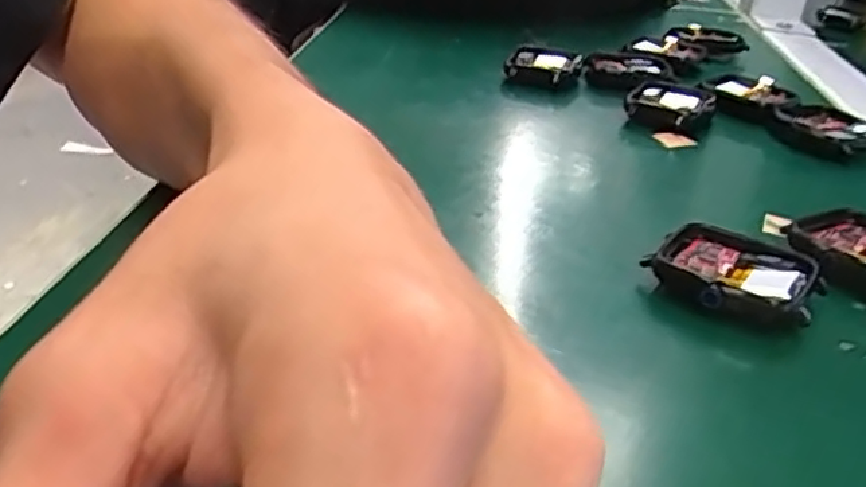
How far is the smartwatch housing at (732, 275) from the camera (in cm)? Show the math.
Edges: (639, 261), (811, 317)
True size ≈ 5.5 cm
Size in the image = √((811 − 639)² + (317 − 261)²) = 181 px
Focal length ≈ 780 px
Depth = focal length × true size / size in the image = 780 × 5.5 / 181 = 23.7 cm
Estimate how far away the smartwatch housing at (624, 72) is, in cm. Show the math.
Edges: (584, 73), (674, 77)
True size ≈ 5.0 cm
Size in the image = √((674 − 584)² + (77 − 73)²) = 90 px
Depth = focal length × true size / size in the image = 780 × 5.0 / 90 = 43.3 cm
